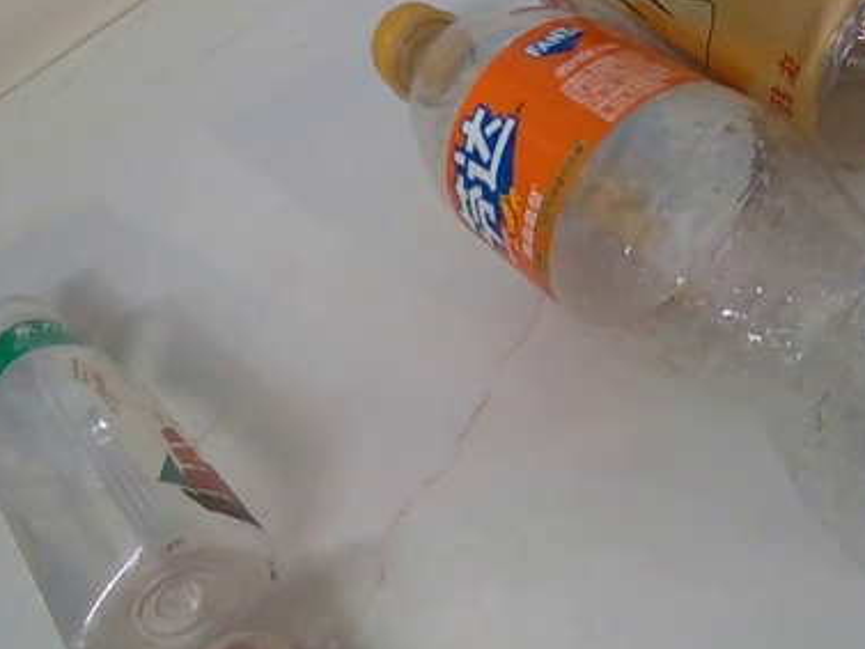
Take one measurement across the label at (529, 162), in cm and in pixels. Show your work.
Real size ≈ 6.3 cm
Endpoints: (478, 234), (620, 36)
Size in the image = sqrt((620 - 478)^2 + (234 - 36)^2) = 244 px
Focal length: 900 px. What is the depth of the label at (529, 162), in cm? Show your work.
Distance = focal length * real size / size in the image = 900 * 6.3 / 244 = 23.2 cm
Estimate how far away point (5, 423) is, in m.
0.328
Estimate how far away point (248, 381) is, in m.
0.355
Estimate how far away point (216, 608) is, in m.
0.283
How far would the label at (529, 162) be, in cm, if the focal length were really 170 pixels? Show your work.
Distance = focal length * real size / size in the image = 170 * 6.3 / 244 = 4.4 cm
